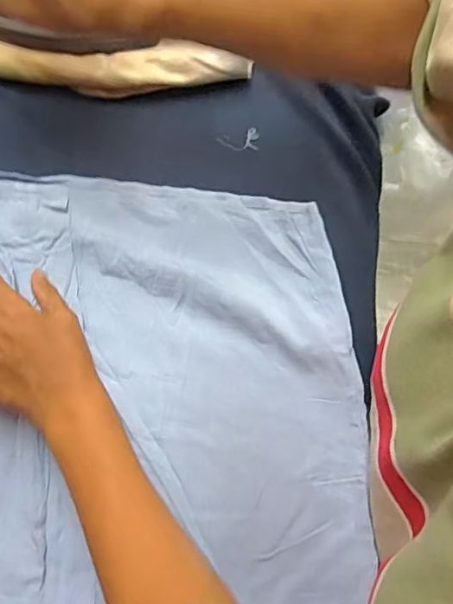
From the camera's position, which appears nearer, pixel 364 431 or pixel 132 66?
pixel 364 431

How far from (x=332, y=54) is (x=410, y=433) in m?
0.24

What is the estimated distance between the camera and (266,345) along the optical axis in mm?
417

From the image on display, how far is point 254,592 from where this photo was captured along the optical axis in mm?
353

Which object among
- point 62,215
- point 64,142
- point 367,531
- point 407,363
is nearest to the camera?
point 407,363

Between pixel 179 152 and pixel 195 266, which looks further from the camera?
pixel 179 152

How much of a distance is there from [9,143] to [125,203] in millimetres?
136

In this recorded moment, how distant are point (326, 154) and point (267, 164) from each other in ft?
0.18

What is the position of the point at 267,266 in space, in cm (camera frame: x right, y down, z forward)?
(3.2, -2.9, 43.9)

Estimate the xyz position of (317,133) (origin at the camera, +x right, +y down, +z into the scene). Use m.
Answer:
(0.079, -0.153, 0.489)

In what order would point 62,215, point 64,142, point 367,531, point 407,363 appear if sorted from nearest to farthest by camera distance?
1. point 407,363
2. point 367,531
3. point 62,215
4. point 64,142

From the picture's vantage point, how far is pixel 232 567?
357 millimetres

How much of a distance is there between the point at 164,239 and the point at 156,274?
0.04m

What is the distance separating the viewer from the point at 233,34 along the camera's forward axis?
0.34 m

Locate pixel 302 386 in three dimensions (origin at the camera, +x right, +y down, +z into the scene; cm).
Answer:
(5.8, 6.9, 40.8)

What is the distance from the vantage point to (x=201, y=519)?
0.37 m

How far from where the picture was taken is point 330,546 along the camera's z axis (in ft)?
1.22

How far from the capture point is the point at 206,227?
44.5 cm

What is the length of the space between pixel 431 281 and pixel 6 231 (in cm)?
32.8

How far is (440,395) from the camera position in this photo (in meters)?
0.27

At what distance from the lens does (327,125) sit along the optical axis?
491 millimetres

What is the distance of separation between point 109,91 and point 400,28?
0.26m

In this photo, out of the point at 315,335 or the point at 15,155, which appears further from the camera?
the point at 15,155
